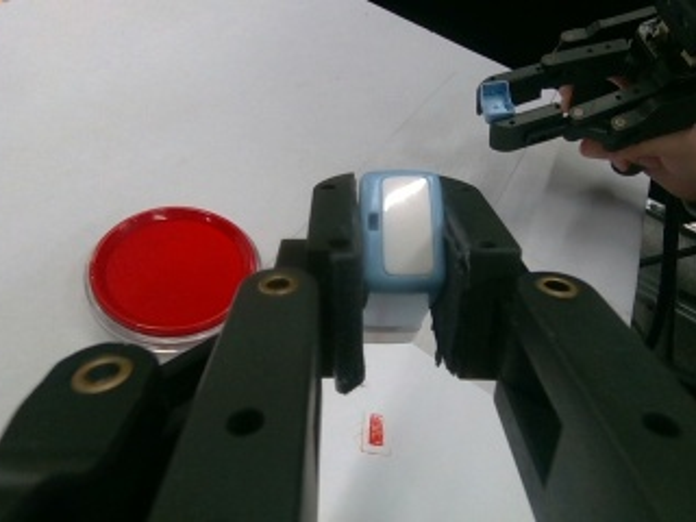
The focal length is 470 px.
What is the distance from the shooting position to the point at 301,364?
6.2 cm

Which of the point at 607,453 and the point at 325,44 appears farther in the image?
the point at 325,44

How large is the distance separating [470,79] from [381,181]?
0.388m

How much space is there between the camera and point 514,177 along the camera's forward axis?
0.359 meters

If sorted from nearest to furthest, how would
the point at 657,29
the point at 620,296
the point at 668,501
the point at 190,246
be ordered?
the point at 668,501
the point at 190,246
the point at 657,29
the point at 620,296

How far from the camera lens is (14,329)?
8.10 inches

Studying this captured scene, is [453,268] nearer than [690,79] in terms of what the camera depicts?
Yes

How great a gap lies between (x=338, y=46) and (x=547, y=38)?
33.4 cm

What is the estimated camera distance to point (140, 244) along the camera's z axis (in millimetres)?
232

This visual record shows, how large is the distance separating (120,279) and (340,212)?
15.9 centimetres

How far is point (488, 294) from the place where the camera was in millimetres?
85

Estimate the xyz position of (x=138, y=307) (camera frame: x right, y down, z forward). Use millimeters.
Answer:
(-93, 21, 210)

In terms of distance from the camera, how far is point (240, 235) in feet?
0.807

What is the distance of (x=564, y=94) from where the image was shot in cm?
30.3

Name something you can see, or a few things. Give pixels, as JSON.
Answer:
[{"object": "pale window", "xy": [401, 233]}]

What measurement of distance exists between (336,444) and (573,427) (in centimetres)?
16.1

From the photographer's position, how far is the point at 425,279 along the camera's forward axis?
0.096m

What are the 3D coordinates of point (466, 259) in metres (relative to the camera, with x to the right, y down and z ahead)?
(0.021, 0.000, 0.085)
